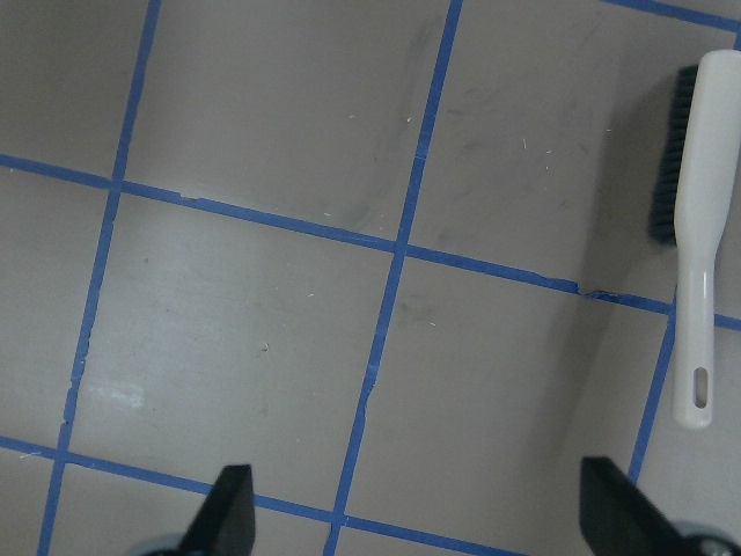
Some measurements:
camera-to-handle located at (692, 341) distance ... 37.5cm
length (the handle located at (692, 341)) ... 12.1cm
